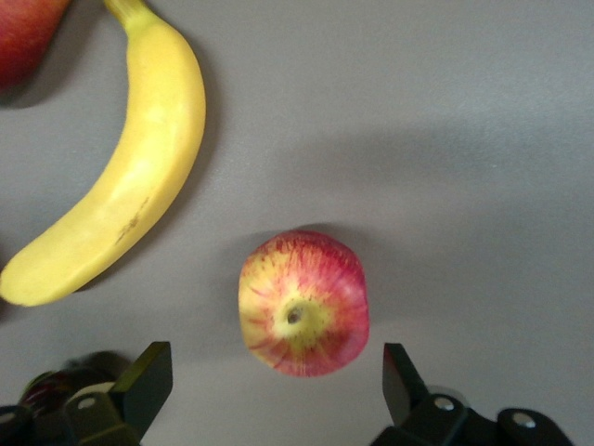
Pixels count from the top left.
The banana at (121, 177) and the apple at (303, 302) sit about 11.2 centimeters from each other.
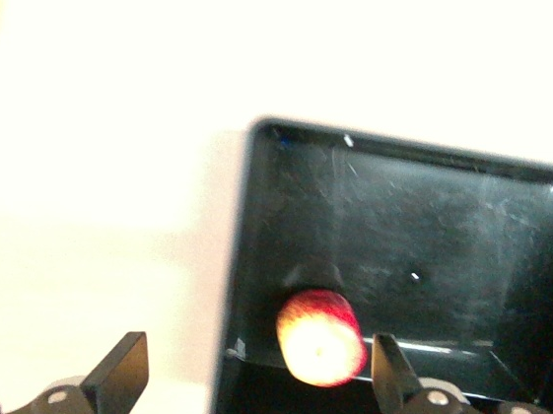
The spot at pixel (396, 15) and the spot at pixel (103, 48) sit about 24.1 centimeters from each other.
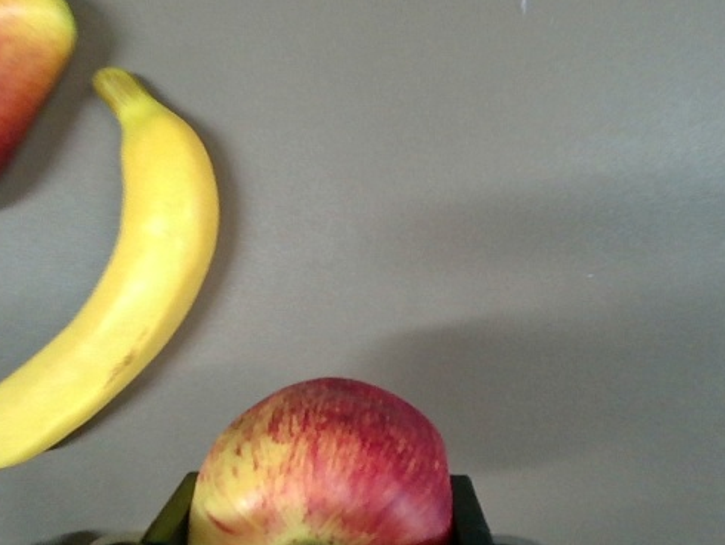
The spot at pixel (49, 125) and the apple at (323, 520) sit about 23.7 centimeters from each other.
